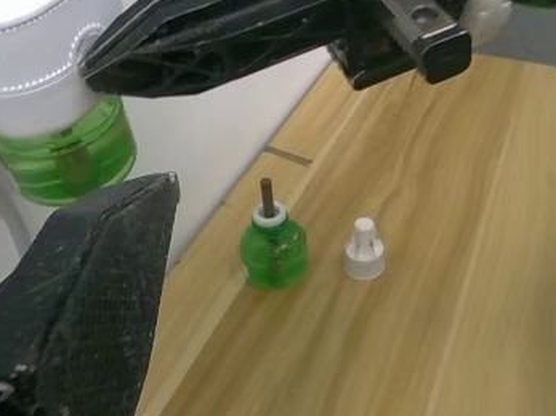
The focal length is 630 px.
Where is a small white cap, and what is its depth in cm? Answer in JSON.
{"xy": [364, 250], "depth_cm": 40.8}
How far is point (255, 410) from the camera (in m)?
0.353
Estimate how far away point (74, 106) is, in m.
0.185
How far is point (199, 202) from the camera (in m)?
0.497
